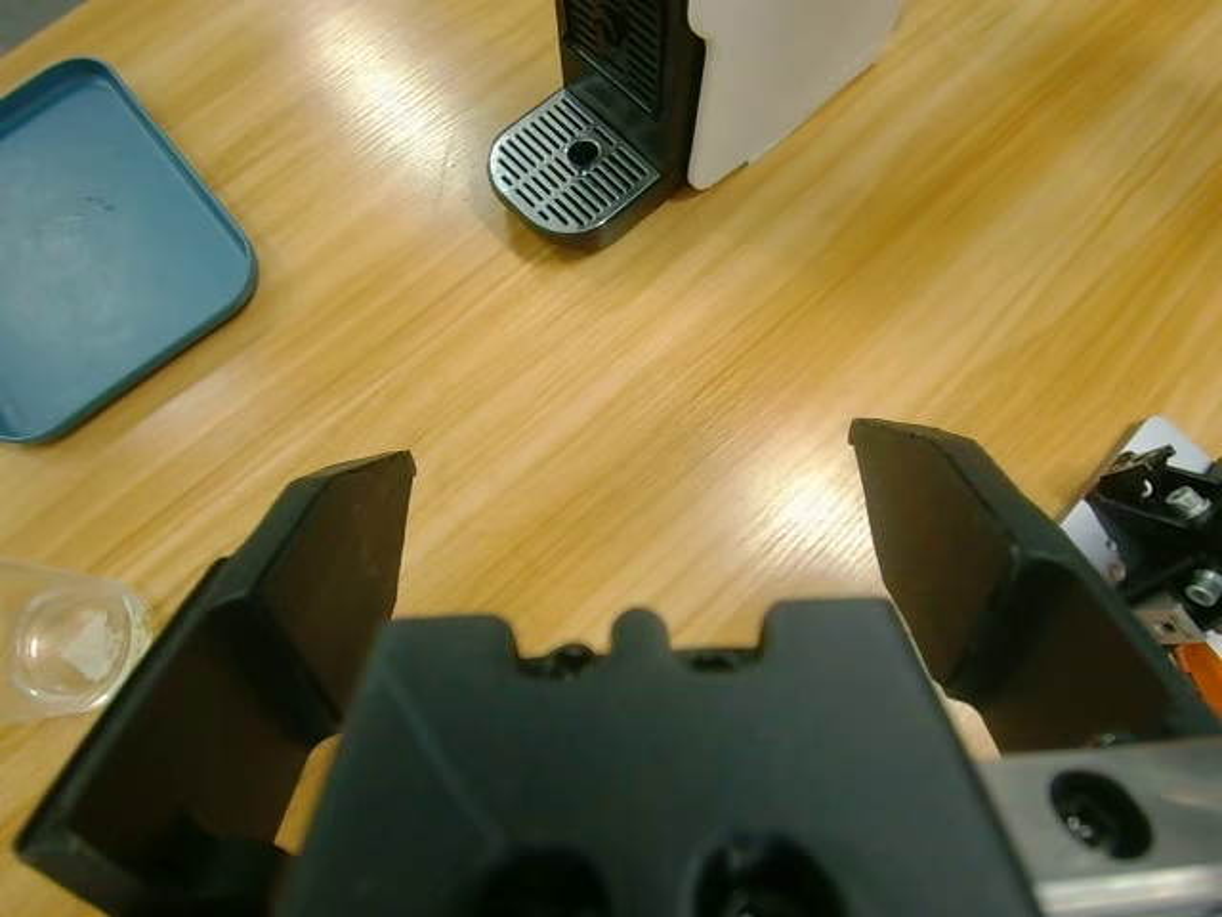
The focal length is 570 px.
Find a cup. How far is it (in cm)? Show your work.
Pixel: (69, 639)
Edges: (75, 574), (75, 715)
Size in the image = 715 - 574 = 141 px
Physical size ≈ 6.9 cm
Depth = focal length * physical size / size in the image = 570 * 6.9 / 141 = 27.9 cm
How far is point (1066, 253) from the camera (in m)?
0.344
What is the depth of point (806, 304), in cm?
33.0
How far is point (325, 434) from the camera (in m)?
0.303
